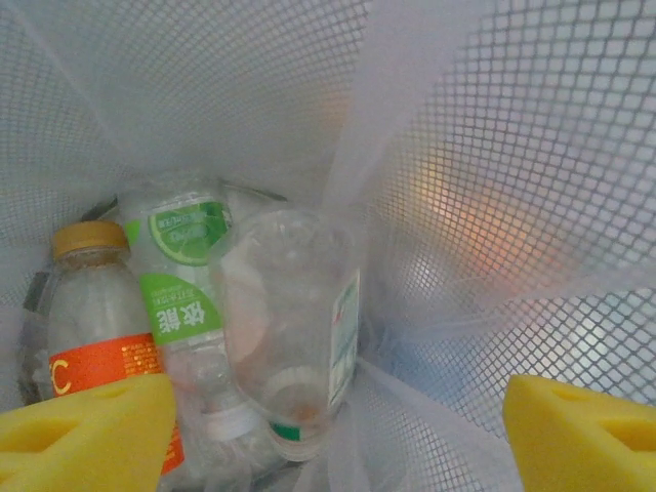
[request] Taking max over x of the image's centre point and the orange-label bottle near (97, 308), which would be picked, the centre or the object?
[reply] the centre
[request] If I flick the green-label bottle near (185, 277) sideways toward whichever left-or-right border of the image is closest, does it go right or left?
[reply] left
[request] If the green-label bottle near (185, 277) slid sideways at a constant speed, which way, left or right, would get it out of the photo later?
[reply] right
